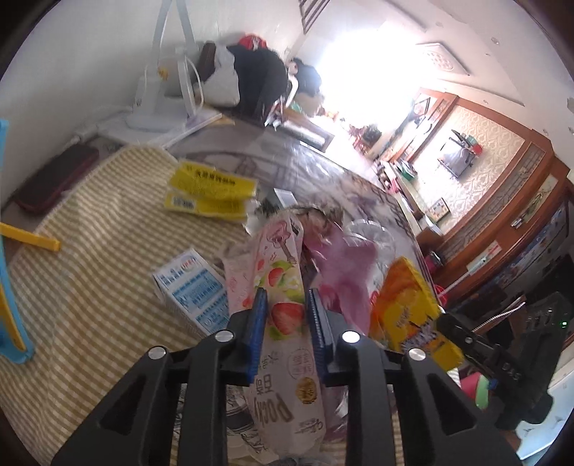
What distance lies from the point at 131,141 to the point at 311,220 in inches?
14.23

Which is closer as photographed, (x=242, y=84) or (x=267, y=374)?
(x=267, y=374)

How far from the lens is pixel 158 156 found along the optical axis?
302 millimetres

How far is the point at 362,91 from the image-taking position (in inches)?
152.84

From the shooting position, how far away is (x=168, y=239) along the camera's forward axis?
0.232m

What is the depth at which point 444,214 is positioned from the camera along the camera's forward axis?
243.7 centimetres

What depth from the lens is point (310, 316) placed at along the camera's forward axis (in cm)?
9.8

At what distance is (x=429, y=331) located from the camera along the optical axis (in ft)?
0.528

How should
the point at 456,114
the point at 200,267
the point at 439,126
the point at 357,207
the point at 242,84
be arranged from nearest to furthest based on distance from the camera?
the point at 200,267 → the point at 357,207 → the point at 242,84 → the point at 456,114 → the point at 439,126

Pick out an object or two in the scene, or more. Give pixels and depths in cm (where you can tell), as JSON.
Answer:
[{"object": "checked cloth", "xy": [90, 287]}, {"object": "blue-white carton", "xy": [194, 287], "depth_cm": 17.6}, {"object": "dark case", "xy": [57, 179]}, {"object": "pink strawberry Pocky box", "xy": [283, 323], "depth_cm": 11.0}]

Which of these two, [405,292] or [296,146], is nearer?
[405,292]

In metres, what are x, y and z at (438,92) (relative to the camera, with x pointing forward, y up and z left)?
(2.935, 3.072, -3.114)

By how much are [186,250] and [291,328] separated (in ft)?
0.586

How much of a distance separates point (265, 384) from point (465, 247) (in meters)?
2.749

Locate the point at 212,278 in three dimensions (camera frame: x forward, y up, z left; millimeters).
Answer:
(190, -33, 67)

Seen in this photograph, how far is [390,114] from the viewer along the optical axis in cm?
411.1

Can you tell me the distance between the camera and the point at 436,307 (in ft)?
0.548

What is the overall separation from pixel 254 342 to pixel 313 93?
11.659 ft
